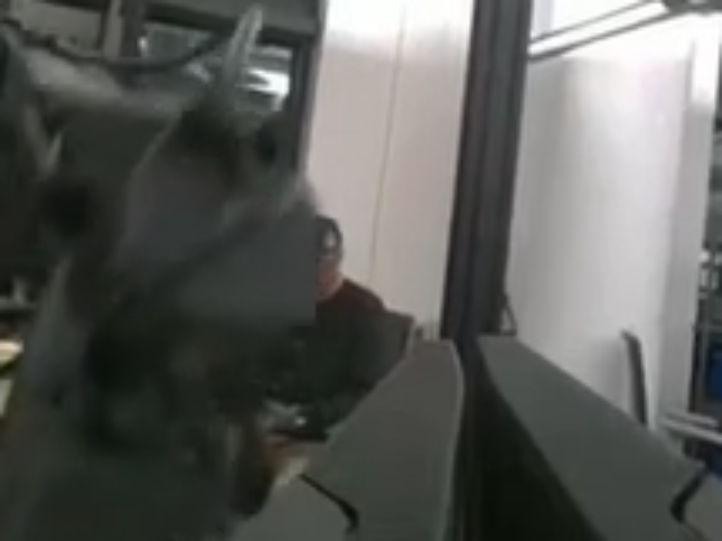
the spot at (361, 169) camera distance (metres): 4.96
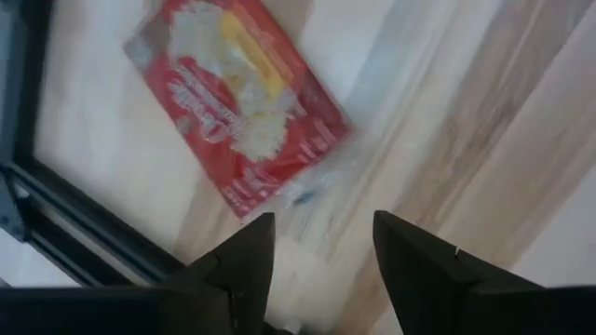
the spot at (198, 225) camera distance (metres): 0.26
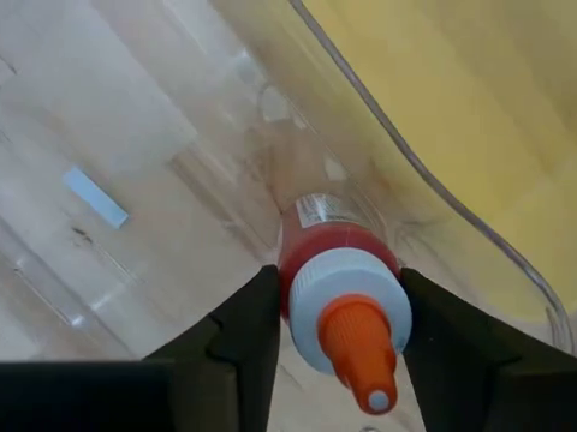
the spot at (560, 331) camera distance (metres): 0.19
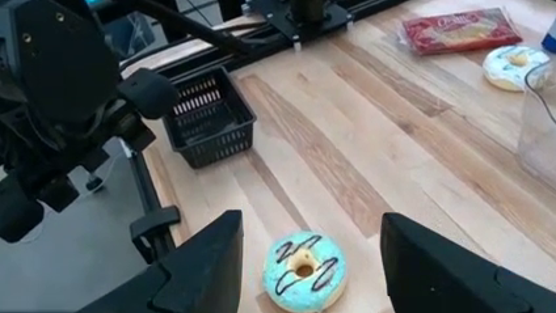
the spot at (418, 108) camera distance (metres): 0.59
